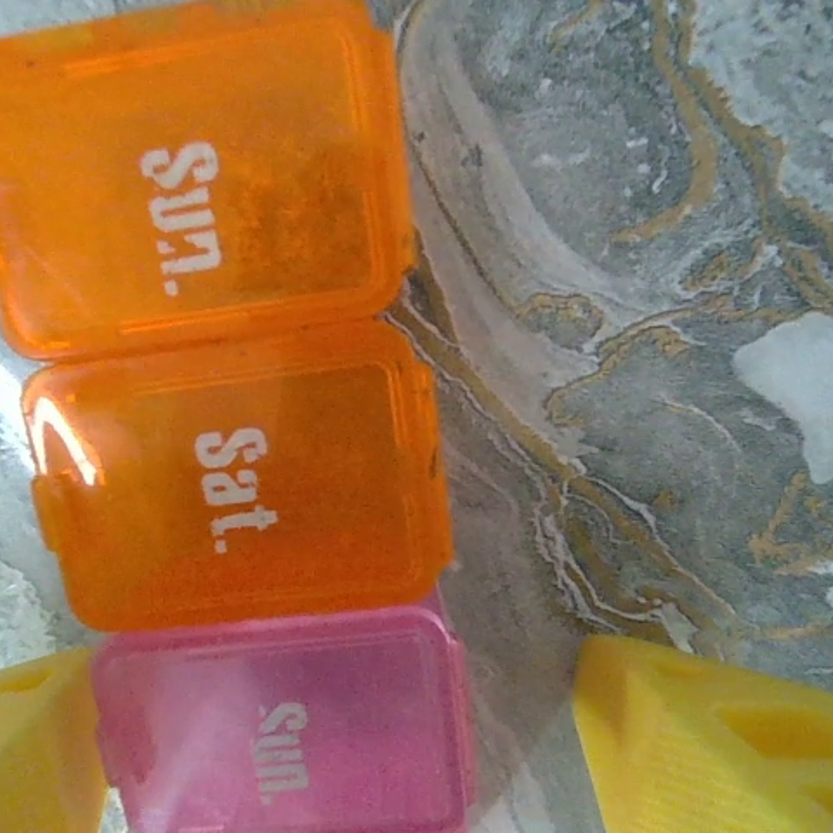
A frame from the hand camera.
what correction lines the end effector up with the containers at column 217, row 365? horizontal and vertical
A rough figure will do. Tell me briefly.
Answer:
Approximately 13 millimetres left and 49 millimetres up.
In the wrist image, what vertical offset does the outer orange box at column 181, row 174 have from the end effector's pointing axis? A rough figure will do. Tell me briefly.
Answer:
Jog 65 millimetres up.
How far left or right should I steer the arm to line up with the pink box at column 285, row 729? A rough figure will do. Tell me briefly.
Answer:
Something like 7 millimetres left.
how much to nudge the hand left or right for the outer orange box at column 181, row 174
A rough figure will do. Tell me briefly.
Answer:
That's 16 millimetres left.
